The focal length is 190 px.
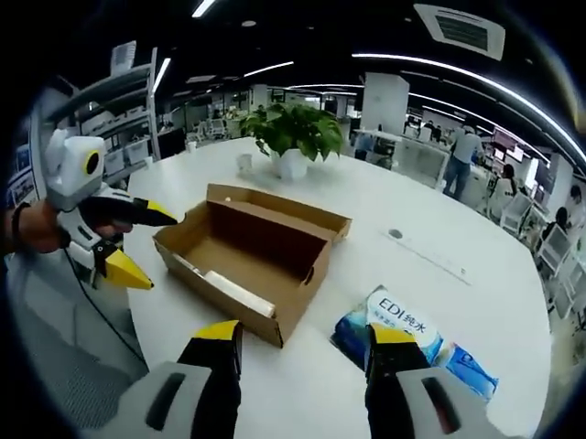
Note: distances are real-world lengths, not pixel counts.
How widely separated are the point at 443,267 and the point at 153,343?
2.010 ft

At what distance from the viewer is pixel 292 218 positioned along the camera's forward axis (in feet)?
1.54

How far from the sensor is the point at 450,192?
7.202 feet

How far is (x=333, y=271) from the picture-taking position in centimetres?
36.6

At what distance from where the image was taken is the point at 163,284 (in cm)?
30.3

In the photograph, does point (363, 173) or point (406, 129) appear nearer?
point (363, 173)

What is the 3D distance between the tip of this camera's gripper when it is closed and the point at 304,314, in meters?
0.18

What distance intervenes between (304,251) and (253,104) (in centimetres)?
661.4

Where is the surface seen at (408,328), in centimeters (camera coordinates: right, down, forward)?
(13.2, 11.7, 19.5)

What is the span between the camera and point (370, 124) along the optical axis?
449.7 centimetres

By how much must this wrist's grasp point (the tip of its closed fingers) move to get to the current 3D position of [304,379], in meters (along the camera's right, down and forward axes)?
(-0.009, 0.134, 0.076)

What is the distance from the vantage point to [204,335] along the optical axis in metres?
0.08

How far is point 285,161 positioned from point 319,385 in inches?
26.53

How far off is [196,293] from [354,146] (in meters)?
4.29

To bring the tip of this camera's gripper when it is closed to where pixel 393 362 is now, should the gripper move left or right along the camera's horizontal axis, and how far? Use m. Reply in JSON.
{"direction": "right", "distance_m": 0.026}

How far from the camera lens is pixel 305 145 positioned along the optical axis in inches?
22.97

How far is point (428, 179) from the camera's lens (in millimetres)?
1467

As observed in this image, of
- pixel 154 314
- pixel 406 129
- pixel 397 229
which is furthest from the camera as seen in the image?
pixel 406 129

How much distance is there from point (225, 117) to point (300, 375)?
19.710ft

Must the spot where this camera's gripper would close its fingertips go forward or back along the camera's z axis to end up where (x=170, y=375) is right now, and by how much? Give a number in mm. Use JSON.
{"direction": "back", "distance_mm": 83}

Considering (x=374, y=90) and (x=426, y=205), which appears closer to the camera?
(x=426, y=205)

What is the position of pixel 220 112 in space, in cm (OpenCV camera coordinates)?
(-257.2, -385.0, 474.6)

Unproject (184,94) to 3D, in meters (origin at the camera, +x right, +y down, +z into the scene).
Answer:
(-3.510, -4.184, 3.792)

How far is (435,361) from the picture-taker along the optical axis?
0.609ft

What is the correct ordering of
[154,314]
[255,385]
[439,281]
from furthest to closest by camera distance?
1. [439,281]
2. [154,314]
3. [255,385]

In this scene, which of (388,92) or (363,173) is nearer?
(363,173)

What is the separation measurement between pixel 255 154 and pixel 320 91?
5.62 m
